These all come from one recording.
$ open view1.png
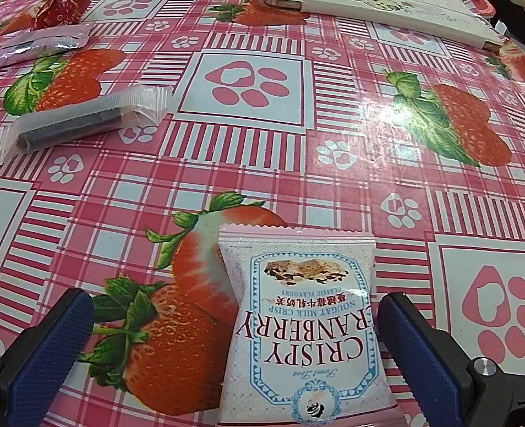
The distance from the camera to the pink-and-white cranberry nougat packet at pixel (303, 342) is 89 millimetres.
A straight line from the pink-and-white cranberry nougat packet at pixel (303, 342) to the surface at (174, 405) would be 46 millimetres long.
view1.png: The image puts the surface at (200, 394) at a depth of 95 millimetres.
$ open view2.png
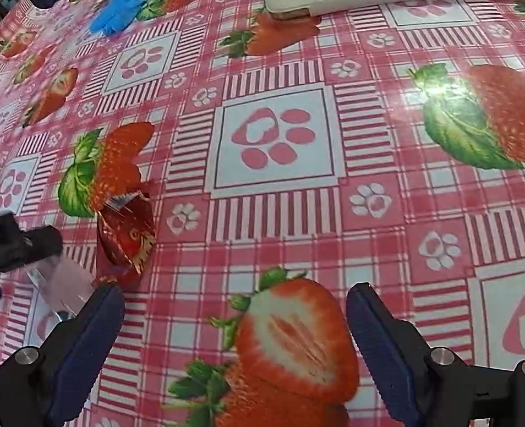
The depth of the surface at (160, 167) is 199 millimetres.
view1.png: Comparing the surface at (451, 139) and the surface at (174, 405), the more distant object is the surface at (451, 139).
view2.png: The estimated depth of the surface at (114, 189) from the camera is 204 millimetres.
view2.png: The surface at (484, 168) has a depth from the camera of 140 millimetres.
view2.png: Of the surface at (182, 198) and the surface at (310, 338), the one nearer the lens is the surface at (310, 338).
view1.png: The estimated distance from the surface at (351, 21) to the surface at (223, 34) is 112 millimetres.
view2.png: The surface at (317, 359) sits 128 millimetres from the camera.
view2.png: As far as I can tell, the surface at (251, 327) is 142 millimetres from the camera.
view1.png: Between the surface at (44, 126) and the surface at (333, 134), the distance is 143 millimetres.
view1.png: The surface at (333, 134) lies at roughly 162 millimetres from the camera.
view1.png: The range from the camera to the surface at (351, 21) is 243 millimetres.
